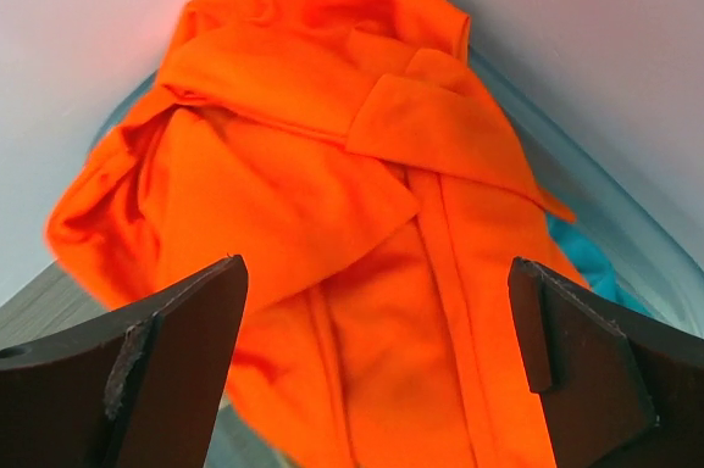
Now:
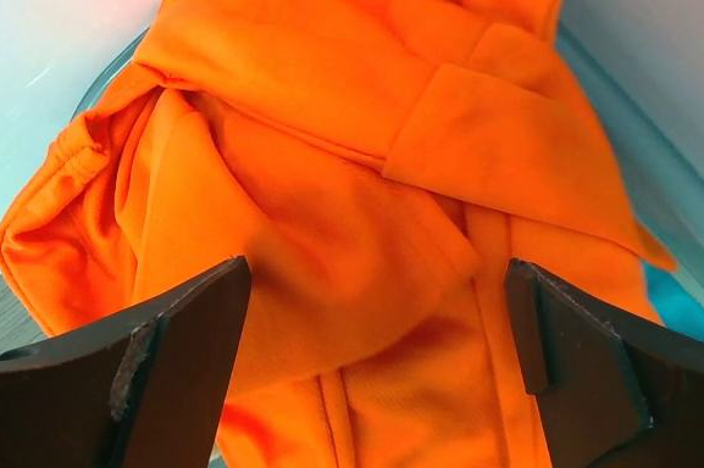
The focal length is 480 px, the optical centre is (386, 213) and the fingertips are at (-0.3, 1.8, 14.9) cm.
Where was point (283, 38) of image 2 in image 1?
[268, 63]
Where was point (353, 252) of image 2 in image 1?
[327, 202]
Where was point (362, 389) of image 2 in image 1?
[341, 309]
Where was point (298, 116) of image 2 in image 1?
[282, 112]
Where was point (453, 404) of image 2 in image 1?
[409, 315]
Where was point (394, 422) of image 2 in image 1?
[367, 331]
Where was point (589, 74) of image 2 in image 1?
[498, 85]
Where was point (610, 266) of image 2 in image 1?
[517, 209]
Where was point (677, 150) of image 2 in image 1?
[565, 133]
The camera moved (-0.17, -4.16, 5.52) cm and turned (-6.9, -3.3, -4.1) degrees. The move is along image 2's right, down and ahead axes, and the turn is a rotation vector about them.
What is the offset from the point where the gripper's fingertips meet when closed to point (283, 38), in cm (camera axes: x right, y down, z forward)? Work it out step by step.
In image 1: (268, 63)
Lens distortion: small
With the camera's turn undone = (268, 63) rotated by (6.9, 3.3, 4.1) degrees = (306, -8)
Parallax in y = -8 − 38 = -46 px
Pixels from centre = -8 − 213 = -221 px
Depth = (focal length × move down − pixels from centre × move ahead) ÷ parallax = (480 × (-4.16) − (-221) × 5.52) ÷ (-46) = (-1996.8 − (-1219.92)) ÷ (-46) = -776.88 ÷ (-46) = 16.9 cm
Right of the camera = (x − centre x) × depth ÷ focal length = (283 − 386) × 16.9 ÷ 480 = -3.6 cm
Down from the camera = (y − centre y) × depth ÷ focal length = (38 − 213) × 16.9 ÷ 480 = -6.2 cm
From the fingertips = (right, down, depth) − fingertips = (-3.6, -6.2, 16.9) − (-0.3, 1.8, 14.9) = (-3.3, -8.0, 2.0) cm
If I closed now, would that point be between the fingertips? no
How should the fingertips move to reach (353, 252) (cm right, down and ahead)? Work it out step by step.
In image 1: (327, 202)
Lens distortion: small
With the camera's turn undone = (327, 202) rotated by (6.9, 3.3, 4.1) degrees = (357, 141)
Parallax in y = 141 − 252 = -111 px
Pixels from centre = 141 − 213 = -72 px
Depth = (focal length × move down − pixels from centre × move ahead) ÷ parallax = (480 × (-4.16) − (-72) × 5.52) ÷ (-111) = (-1996.8 − (-397.44)) ÷ (-111) = -1599.36 ÷ (-111) = 14.4 cm
Right of the camera = (x − centre x) × depth ÷ focal length = (353 − 386) × 14.4 ÷ 480 = -1.0 cm
Down from the camera = (y − centre y) × depth ÷ focal length = (252 − 213) × 14.4 ÷ 480 = 1.2 cm
From the fingertips = (right, down, depth) − fingertips = (-1.0, 1.2, 14.4) − (-0.3, 1.8, 14.9) = (-0.7, -0.6, -0.5) cm
If I closed now, would that point be between the fingertips? yes
